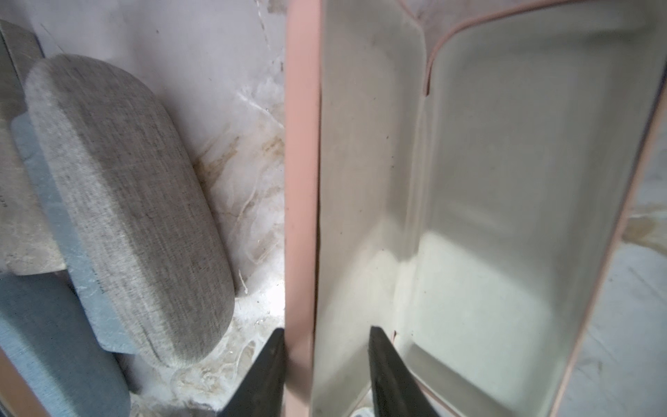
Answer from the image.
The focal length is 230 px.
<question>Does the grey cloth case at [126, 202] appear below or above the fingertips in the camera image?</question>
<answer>Above</answer>
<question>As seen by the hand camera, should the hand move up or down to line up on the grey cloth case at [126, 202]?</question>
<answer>up</answer>
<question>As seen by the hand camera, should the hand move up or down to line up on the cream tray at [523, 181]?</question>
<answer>up</answer>
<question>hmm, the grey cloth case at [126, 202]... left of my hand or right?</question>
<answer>left</answer>
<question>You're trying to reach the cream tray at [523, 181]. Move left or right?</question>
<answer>right</answer>
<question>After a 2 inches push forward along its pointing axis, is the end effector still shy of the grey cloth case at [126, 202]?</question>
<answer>No</answer>
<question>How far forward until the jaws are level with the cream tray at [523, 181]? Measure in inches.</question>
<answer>1.4</answer>
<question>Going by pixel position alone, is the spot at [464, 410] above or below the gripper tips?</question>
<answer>Below</answer>
